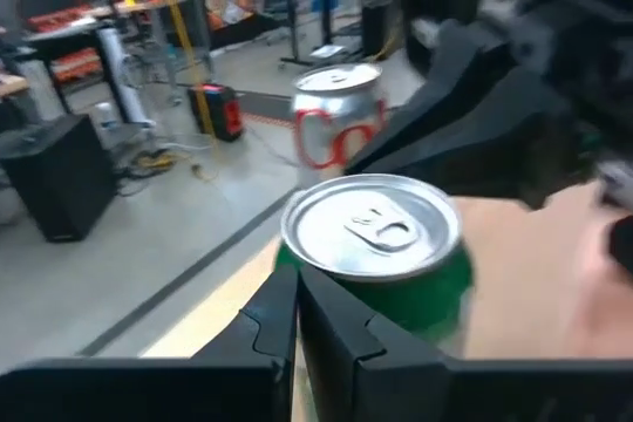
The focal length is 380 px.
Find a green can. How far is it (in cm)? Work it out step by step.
Pixel: (372, 226)
Opposite edges: (296, 194), (471, 285)
Size in the image = sqrt((471 - 296)**2 + (285 - 194)**2) = 197 px
Actual size ~ 6.4 cm
Depth = focal length * actual size / size in the image = 380 * 6.4 / 197 = 12.3 cm
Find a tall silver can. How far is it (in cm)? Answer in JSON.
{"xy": [338, 106], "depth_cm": 23.8}
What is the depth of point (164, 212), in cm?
229.0
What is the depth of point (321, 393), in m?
0.080
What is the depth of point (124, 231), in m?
2.192
